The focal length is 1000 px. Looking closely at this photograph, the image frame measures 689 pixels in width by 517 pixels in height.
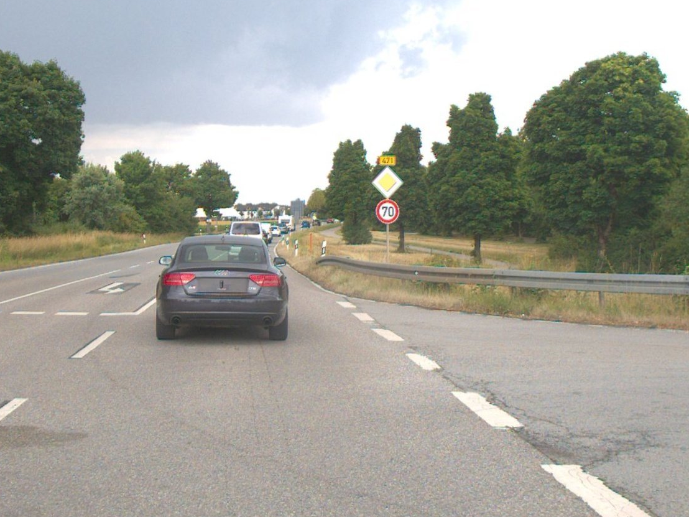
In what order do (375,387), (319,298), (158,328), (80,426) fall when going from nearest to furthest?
(80,426)
(375,387)
(158,328)
(319,298)

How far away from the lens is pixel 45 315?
56.7 feet

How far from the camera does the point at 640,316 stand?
55.6ft

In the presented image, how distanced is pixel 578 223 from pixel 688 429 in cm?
3970

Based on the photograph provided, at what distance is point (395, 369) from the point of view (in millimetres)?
11174

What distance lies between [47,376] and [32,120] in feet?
135

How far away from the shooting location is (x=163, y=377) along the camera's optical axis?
1027cm

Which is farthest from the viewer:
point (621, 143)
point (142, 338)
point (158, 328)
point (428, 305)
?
point (621, 143)

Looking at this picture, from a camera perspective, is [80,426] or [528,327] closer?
[80,426]

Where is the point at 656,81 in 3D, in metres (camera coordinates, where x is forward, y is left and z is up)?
(45.10, -13.65, 7.39)

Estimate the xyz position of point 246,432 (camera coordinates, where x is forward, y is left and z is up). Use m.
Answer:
(7.63, 0.75, -1.25)

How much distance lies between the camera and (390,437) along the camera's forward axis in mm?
7504

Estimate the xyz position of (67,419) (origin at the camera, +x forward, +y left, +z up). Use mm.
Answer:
(7847, 2192, -1215)

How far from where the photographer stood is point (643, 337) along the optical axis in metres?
14.7

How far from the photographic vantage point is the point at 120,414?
8.18m

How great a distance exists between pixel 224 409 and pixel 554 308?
10646 millimetres

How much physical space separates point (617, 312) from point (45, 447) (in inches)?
487

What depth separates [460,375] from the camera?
10886mm

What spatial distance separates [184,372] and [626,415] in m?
4.44

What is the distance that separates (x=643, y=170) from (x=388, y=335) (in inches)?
1258

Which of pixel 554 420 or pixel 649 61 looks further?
pixel 649 61

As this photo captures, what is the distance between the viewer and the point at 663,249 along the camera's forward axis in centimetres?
6221

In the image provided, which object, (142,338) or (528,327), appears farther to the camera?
(528,327)
